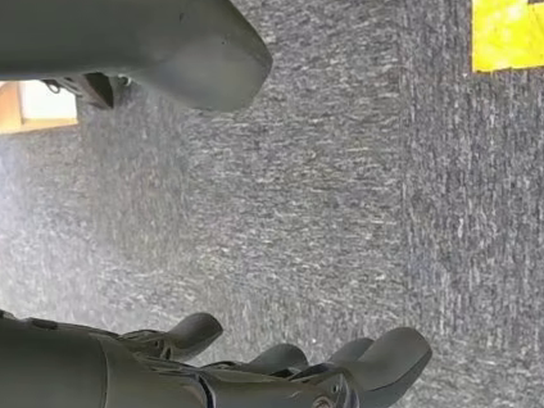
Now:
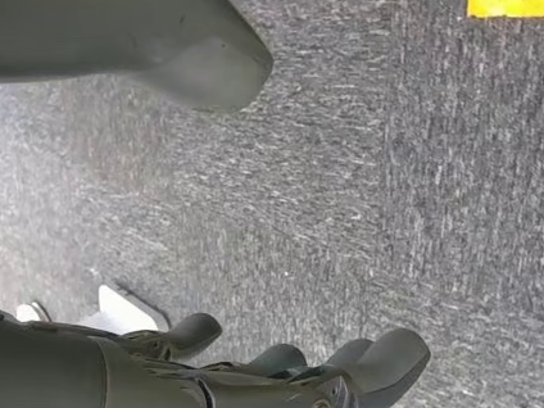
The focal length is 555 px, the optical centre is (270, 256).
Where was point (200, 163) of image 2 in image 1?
[222, 236]
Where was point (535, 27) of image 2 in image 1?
[542, 75]
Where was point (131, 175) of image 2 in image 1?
[154, 253]
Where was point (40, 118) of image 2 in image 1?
[66, 206]
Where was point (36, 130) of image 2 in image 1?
[62, 217]
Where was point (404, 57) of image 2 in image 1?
[415, 116]
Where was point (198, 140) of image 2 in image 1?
[218, 214]
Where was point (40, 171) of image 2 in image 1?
[66, 256]
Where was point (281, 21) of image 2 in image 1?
[292, 93]
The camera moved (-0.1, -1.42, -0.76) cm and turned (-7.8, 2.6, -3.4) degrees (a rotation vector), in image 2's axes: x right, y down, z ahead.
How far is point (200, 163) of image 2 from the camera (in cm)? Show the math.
Same point in image 1: (222, 236)
Lens distortion: small
With the camera's turn undone = (222, 236) rotated by (7.8, -2.6, 3.4) degrees = (199, 156)
Parallax in y = 156 - 163 = -7 px, too small to triangulate
Depth ≈ 114.1 cm
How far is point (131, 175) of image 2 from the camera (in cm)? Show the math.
Same point in image 1: (154, 253)
Lens distortion: small
With the camera's turn undone = (154, 253) rotated by (7.8, -2.6, 3.4) degrees = (129, 169)
Parallax in y = 169 - 175 = -6 px, too small to triangulate
Depth ≈ 138.8 cm
